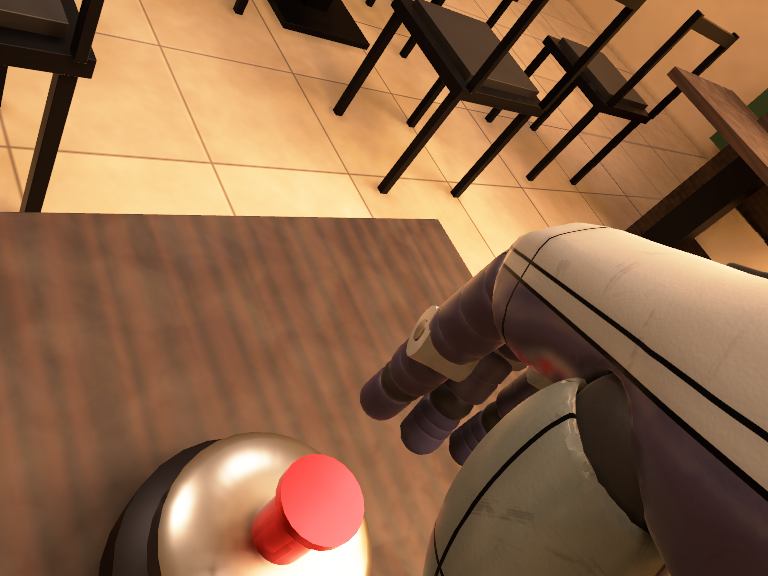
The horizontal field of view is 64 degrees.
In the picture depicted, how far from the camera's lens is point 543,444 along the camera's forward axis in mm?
80

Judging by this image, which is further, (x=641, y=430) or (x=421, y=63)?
(x=421, y=63)

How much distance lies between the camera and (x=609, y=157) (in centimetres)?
368.0

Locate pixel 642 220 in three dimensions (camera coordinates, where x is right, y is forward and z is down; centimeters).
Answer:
(120.0, 287.6, -31.3)

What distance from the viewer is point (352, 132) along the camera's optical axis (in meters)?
2.254

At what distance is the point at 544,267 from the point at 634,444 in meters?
0.044

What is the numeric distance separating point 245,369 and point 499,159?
2517mm

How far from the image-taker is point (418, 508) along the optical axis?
0.469m

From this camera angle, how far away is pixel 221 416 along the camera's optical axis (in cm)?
42.6

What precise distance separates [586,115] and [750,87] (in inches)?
117.27

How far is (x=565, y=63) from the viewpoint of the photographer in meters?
2.652

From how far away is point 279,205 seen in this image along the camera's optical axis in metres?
1.790

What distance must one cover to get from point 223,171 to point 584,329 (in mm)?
1757

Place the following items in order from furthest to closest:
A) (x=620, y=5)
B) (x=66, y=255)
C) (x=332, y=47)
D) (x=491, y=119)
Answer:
(x=620, y=5), (x=491, y=119), (x=332, y=47), (x=66, y=255)

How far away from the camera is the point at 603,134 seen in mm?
3887

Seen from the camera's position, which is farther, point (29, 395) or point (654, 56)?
point (654, 56)

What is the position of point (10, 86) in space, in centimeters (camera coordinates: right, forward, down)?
(-91.1, 151.1, -49.2)

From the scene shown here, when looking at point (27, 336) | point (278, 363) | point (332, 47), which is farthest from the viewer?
point (332, 47)

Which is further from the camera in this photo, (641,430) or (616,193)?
(616,193)

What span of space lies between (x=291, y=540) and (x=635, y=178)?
12.578ft

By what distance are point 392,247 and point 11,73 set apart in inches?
54.28

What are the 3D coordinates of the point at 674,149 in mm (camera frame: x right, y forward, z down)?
(2167, 4620, -1033)

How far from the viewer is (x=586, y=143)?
360.5 cm
